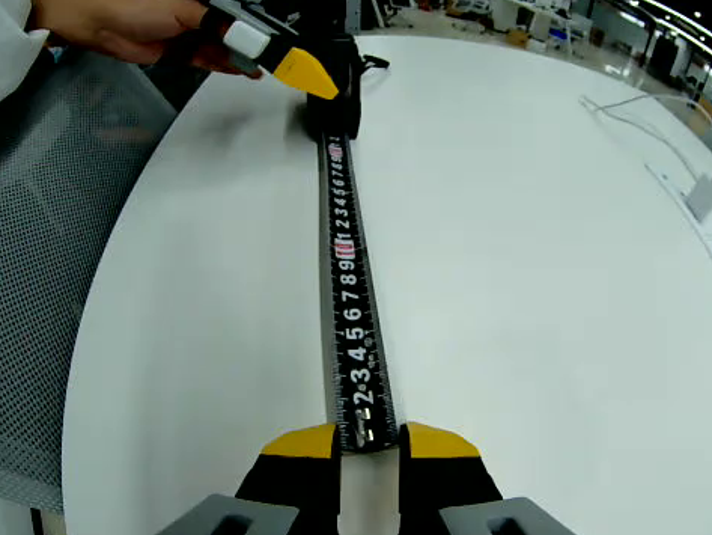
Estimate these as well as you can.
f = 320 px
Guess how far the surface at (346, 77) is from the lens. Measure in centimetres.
Looks like 23 cm.
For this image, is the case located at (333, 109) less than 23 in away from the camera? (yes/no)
Yes
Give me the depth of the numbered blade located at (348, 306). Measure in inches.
About 6 in from the camera.
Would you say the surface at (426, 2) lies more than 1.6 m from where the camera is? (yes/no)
Yes
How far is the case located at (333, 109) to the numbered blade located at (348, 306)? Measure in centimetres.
Straight line: 17 cm.
